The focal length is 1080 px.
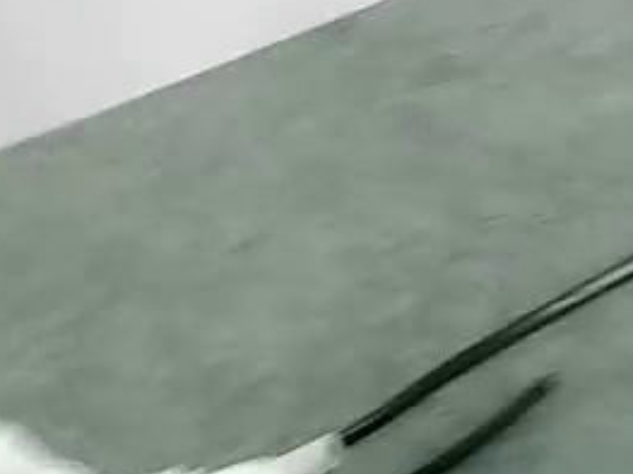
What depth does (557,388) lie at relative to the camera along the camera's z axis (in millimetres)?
279

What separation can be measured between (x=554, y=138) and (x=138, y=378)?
0.15 metres

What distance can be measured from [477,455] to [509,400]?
19 mm

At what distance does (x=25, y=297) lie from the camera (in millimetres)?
405

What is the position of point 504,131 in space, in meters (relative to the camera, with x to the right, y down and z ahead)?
(0.063, -0.035, 0.368)

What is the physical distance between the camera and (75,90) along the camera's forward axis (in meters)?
0.48

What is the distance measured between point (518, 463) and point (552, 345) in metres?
0.04

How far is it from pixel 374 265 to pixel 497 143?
61mm

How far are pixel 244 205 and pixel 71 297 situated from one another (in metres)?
0.07

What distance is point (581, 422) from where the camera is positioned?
26.8 centimetres

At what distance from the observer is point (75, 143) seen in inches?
18.68

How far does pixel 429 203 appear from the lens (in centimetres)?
35.5

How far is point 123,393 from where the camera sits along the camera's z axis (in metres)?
0.34

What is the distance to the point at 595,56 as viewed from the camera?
378 millimetres

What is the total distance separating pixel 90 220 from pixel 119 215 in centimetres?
1.3

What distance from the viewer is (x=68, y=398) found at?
0.35 meters

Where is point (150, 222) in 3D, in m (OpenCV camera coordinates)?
(-0.061, -0.005, 0.409)

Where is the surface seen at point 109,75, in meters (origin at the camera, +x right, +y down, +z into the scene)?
(-0.087, -0.067, 0.477)
